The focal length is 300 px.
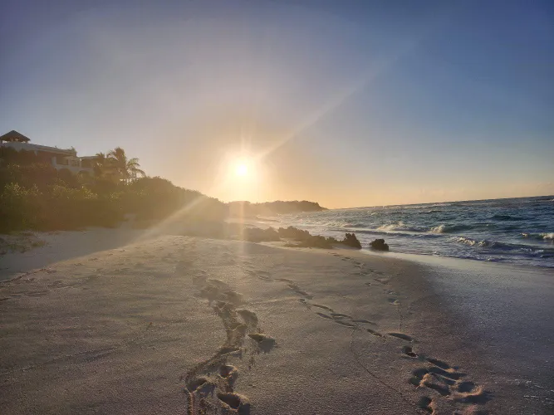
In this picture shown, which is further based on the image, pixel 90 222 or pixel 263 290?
pixel 90 222

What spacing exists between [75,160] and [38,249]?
33054mm

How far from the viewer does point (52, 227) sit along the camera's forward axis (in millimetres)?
10070

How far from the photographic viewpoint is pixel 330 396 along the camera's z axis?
7.97ft

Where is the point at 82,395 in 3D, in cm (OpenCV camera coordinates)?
(-145, 140, 225)

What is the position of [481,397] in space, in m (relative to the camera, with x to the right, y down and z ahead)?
(1.71, 1.60, 2.53)

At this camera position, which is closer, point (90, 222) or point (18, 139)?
point (90, 222)

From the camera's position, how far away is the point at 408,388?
2590 millimetres

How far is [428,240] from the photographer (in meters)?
16.1

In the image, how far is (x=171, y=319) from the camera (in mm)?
3652

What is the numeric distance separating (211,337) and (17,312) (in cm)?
234

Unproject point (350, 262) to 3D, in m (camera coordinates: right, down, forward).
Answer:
(2.02, 1.53, 8.37)

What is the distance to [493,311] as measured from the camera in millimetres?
4590

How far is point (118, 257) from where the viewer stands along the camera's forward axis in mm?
6660

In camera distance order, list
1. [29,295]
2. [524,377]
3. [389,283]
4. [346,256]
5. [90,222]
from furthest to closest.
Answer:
[90,222] > [346,256] > [389,283] > [29,295] > [524,377]

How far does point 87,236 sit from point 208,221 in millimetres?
8384

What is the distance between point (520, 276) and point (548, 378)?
530 centimetres

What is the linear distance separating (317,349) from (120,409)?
6.07 feet

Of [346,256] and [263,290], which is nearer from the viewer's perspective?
[263,290]

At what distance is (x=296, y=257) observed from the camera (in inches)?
332

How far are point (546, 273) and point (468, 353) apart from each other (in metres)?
6.33

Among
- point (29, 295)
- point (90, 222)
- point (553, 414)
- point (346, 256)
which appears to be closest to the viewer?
point (553, 414)

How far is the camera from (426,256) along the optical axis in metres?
11.0
